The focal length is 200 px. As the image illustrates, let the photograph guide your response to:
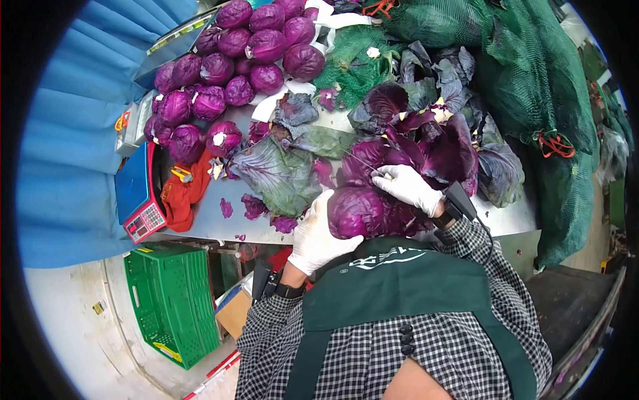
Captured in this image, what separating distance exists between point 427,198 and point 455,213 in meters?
0.058

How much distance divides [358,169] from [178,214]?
1.793ft

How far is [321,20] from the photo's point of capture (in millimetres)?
412

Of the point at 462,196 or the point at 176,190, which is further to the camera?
the point at 176,190

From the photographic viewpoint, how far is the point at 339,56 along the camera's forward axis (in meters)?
0.426

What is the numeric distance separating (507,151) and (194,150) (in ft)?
2.629

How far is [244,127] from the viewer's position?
20.44 inches

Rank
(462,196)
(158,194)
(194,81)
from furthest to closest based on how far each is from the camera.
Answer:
(158,194) > (194,81) > (462,196)

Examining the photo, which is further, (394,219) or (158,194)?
(158,194)

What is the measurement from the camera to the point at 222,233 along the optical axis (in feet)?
1.685

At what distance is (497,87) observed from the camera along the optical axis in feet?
1.013

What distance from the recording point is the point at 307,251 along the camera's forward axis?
330 mm

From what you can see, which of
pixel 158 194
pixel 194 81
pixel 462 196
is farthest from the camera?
pixel 158 194

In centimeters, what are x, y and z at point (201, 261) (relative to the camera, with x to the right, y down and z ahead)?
(-60.9, 28.6, 80.9)

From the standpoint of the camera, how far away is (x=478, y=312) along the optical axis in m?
0.161

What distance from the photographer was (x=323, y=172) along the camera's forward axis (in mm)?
481

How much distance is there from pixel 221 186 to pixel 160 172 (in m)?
0.301

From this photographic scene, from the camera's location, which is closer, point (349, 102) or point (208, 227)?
point (349, 102)

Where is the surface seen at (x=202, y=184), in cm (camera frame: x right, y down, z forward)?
(-37.3, -5.0, 51.6)

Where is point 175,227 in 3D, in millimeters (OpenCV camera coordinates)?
(-500, 84, 521)

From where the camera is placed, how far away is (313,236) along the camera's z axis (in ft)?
1.112

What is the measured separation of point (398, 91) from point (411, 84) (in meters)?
0.055

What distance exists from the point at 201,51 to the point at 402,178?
67.0 centimetres
